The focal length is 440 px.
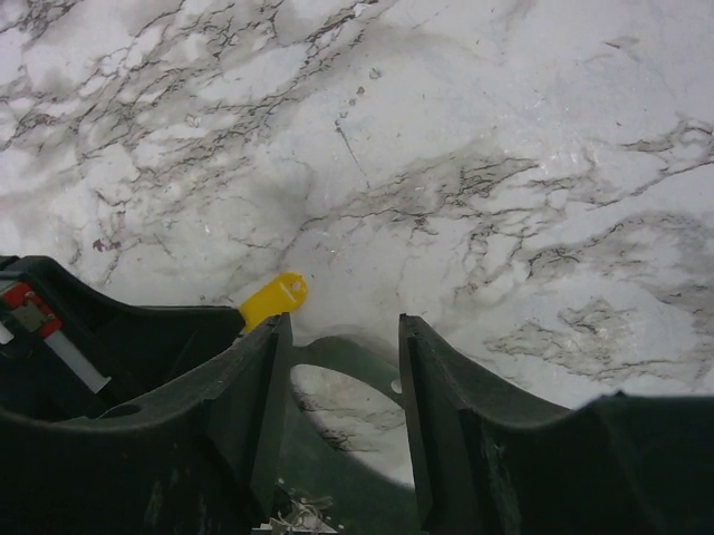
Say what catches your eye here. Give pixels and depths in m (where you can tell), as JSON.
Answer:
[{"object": "yellow key", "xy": [272, 300], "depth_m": 0.268}, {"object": "ring", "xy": [348, 356]}]

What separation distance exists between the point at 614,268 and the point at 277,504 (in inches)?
9.77

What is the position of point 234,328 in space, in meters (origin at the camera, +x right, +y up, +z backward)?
(-0.073, -0.033, -0.254)

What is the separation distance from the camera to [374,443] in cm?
26.5

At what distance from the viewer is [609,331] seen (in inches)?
8.78

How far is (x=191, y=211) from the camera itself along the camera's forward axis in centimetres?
28.5

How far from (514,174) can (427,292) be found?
78mm

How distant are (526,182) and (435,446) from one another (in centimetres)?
17.5

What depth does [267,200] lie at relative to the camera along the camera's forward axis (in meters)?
0.269

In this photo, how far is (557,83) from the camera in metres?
0.219

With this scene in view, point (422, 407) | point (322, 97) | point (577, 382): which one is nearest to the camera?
point (422, 407)

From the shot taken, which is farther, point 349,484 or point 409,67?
point 349,484

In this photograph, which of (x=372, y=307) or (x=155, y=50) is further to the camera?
(x=155, y=50)

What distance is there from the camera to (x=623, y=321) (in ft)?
0.724

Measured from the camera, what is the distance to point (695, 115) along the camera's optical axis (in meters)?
0.204

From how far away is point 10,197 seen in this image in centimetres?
32.9

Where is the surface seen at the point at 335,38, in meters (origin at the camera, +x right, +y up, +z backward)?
(-0.014, 0.133, -0.248)

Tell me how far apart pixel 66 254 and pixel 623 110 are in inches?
14.47
